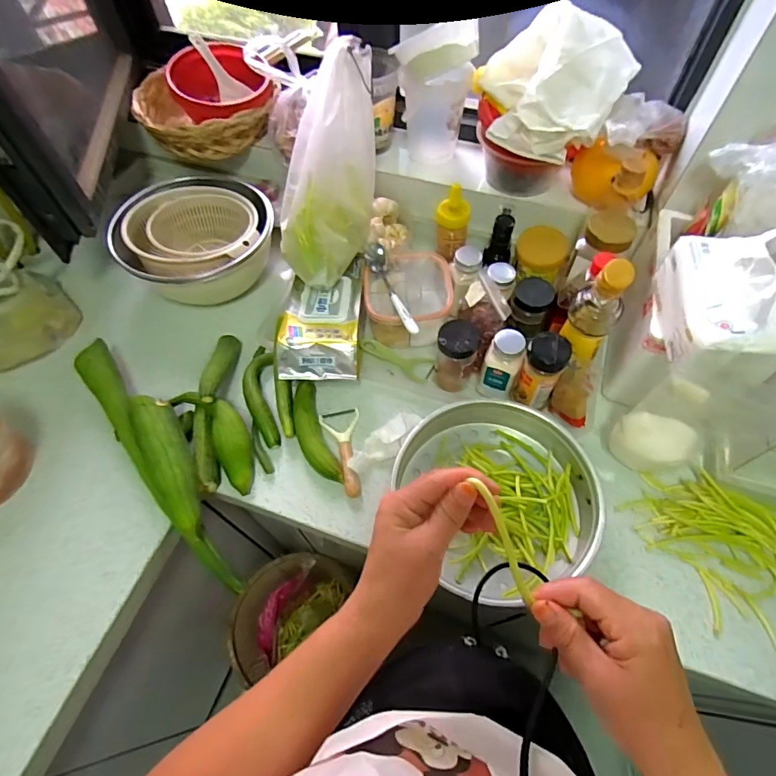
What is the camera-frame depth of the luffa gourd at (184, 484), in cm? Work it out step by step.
Edge pixels: (149, 396), (220, 581)
Real size across the line of sight ~ 26.0 cm
Size in pixels = sqrt((220 - 149)**2 + (581 - 396)**2) = 198 px
Focal length ~ 460 px
Depth = focal length * real size / size in pixels = 460 * 26.0 / 198 = 60.4 cm
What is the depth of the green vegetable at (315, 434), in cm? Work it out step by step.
Edge pixels: (298, 382), (330, 480)
Real size across the line of sight ~ 15.1 cm
Size in pixels = sqrt((330 - 298)**2 + (480 - 382)**2) = 103 px
Depth = focal length * real size / size in pixels = 460 * 15.1 / 103 = 67.4 cm
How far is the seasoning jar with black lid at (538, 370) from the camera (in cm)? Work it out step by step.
Edge pixels: (557, 333), (529, 406)
Real size across the line of sight ~ 10.9 cm
Size in pixels = sqrt((557 - 529)**2 + (406 - 333)**2) = 78 px
Depth = focal length * real size / size in pixels = 460 * 10.9 / 78 = 64.3 cm
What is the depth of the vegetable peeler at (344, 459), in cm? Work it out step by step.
Edge pixels: (356, 409), (353, 498)
Real size across the line of sight ~ 12.9 cm
Size in pixels = sqrt((356 - 353)**2 + (498 - 409)**2) = 89 px
Depth = focal length * real size / size in pixels = 460 * 12.9 / 89 = 66.7 cm
